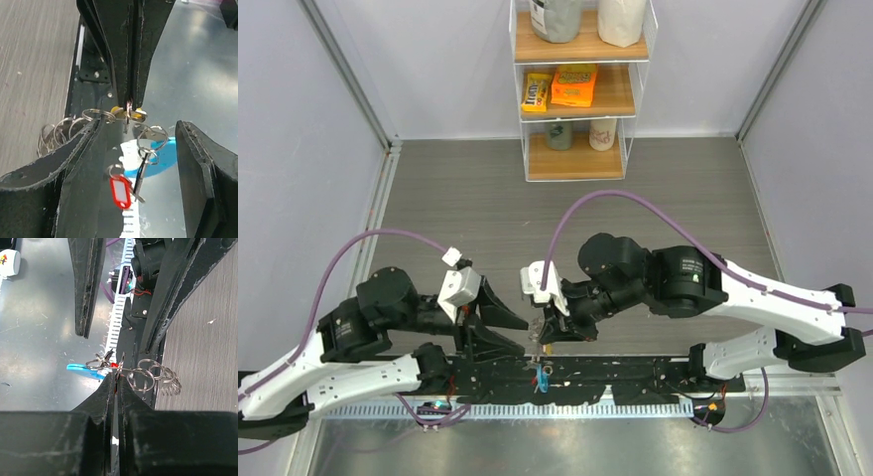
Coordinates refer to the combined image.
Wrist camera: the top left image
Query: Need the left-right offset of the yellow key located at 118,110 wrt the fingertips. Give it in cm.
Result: 1.5 centimeters to the left, more or less.
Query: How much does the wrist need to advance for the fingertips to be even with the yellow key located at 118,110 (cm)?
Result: The yellow key located at 118,110: 1.9 centimeters.
